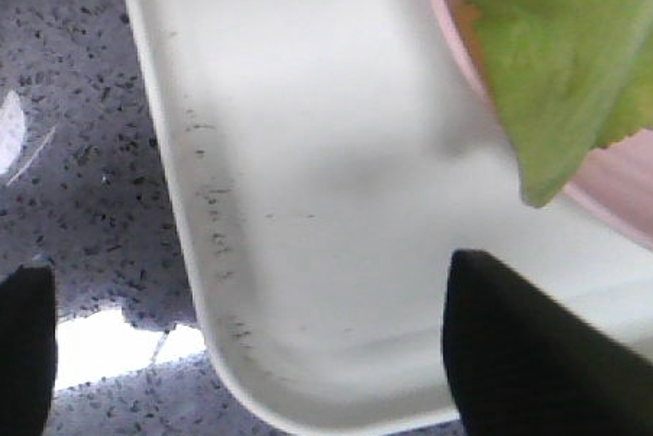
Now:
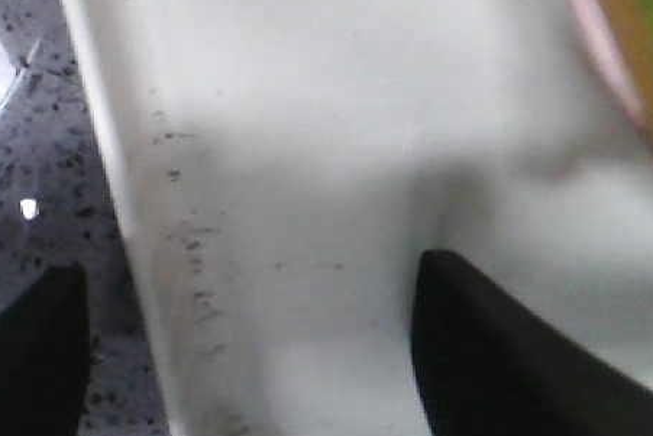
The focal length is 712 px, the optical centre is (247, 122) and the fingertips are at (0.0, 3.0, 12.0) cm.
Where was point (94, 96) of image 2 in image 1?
[152, 95]
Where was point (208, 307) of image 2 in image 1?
[222, 245]
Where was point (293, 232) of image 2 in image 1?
[279, 192]
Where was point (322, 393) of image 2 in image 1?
[300, 306]
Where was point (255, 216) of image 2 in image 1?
[254, 181]
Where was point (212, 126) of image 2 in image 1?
[224, 121]
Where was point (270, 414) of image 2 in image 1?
[264, 322]
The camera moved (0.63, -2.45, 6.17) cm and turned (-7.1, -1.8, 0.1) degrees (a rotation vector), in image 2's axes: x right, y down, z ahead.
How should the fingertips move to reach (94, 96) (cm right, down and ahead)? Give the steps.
Same point in image 1: (152, 95)
Lens distortion: small
With the camera's turn undone = (152, 95) rotated by (7.1, 1.8, -0.1) degrees = (174, 6)
Shift in y = 6 − 96 = -90 px
Pixels from centre = 6 − 122 = -116 px
Depth = (focal length × move down − pixels from centre × move ahead) / shift = (712 × (-2.45) − (-116) × 6.17) / (-90) = (-1744.4 − (-715.72)) / (-90) = -1028.68 / (-90) = 11.4 cm
Right of the camera = (x − centre x) × depth / focal length = (94 − 247) × 11.4 / 712 = -2.4 cm
Down from the camera = (y − centre y) × depth / focal length = (96 − 122) × 11.4 / 712 = -0.4 cm
Offset = (right, down, depth) − fingertips = (-2.4, -0.4, 11.4) − (0.0, 3.0, 12.0) = (-2.4, -3.4, -0.6) cm
Is that point where the fingertips would close? no
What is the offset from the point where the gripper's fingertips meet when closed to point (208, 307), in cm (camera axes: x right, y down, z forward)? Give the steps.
Same point in image 1: (222, 245)
Lens distortion: small
With the camera's turn undone = (222, 245) rotated by (7.1, 1.8, -0.1) degrees = (245, 156)
Shift in y = 156 − 307 = -151 px
Pixels from centre = 156 − 122 = 34 px
Depth = (focal length × move down − pixels from centre × move ahead) / shift = (712 × (-2.45) − 34 × 6.17) / (-151) = (-1744.4 − 209.78) / (-151) = -1954.18 / (-151) = 12.9 cm
Right of the camera = (x − centre x) × depth / focal length = (208 − 247) × 12.9 / 712 = -0.7 cm
Down from the camera = (y − centre y) × depth / focal length = (307 − 122) × 12.9 / 712 = 3.4 cm
Offset = (right, down, depth) − fingertips = (-0.7, 3.4, 12.9) − (0.0, 3.0, 12.0) = (-0.7, 0.4, 0.9) cm
Is that point where the fingertips would close? maybe
